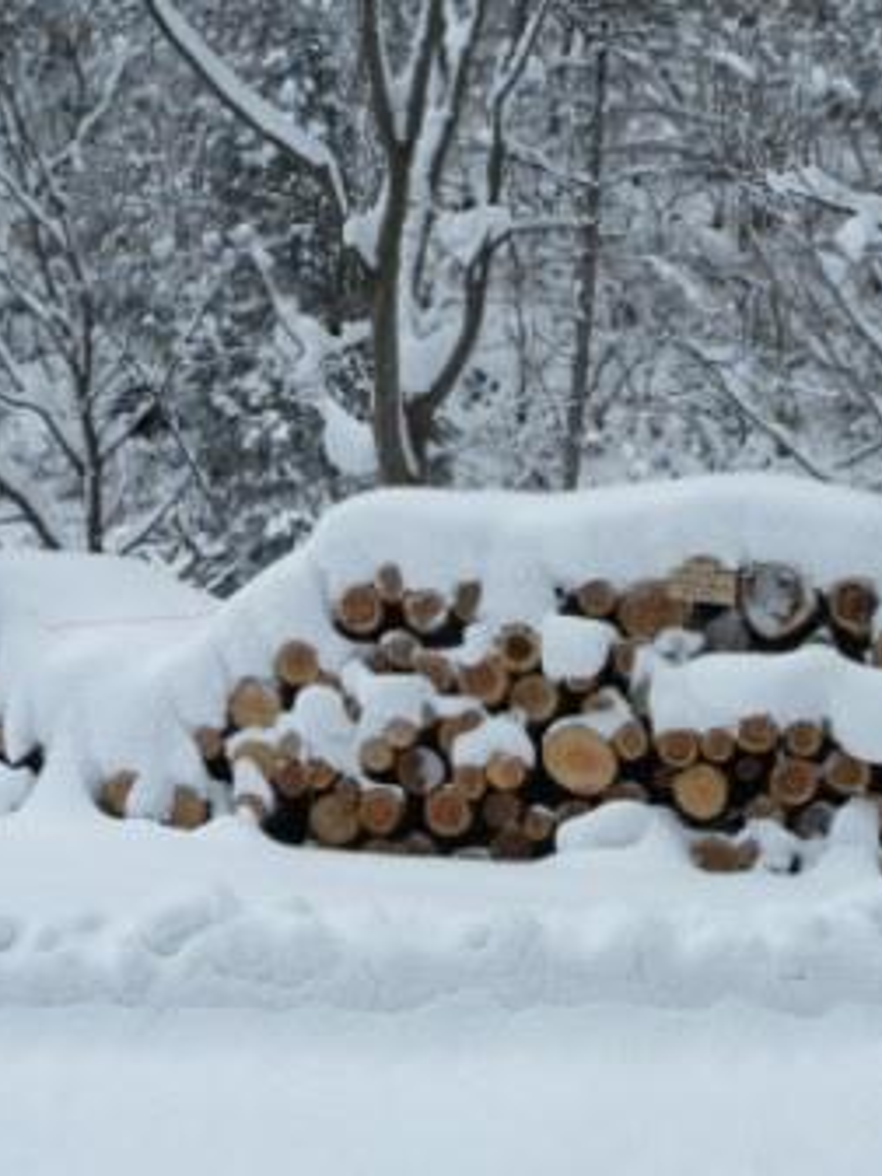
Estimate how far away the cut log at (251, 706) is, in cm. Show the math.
Edges: (227, 704), (281, 704)
Real size ≈ 18.8 cm
Apparent size = 281 - 227 = 54 px
Focal length ≈ 1340 px
Depth = focal length × real size / apparent size = 1340 × 18.8 / 54 = 466.5 cm
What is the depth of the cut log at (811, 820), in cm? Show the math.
Edges: (788, 820), (832, 820)
Real size ≈ 14.4 cm
Apparent size = 832 - 788 = 44 px
Depth = focal length × real size / apparent size = 1340 × 14.4 / 44 = 438.5 cm
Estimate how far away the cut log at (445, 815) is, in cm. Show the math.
Edges: (447, 784), (447, 839)
Real size ≈ 18.8 cm
Apparent size = 839 - 784 = 55 px
Depth = focal length × real size / apparent size = 1340 × 18.8 / 55 = 458.0 cm
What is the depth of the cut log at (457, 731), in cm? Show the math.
Edges: (484, 712), (444, 754)
Real size ≈ 19.5 cm
Apparent size = √((484 - 444)² + (754 - 712)²) = 58 px
Depth = focal length × real size / apparent size = 1340 × 19.5 / 58 = 450.5 cm
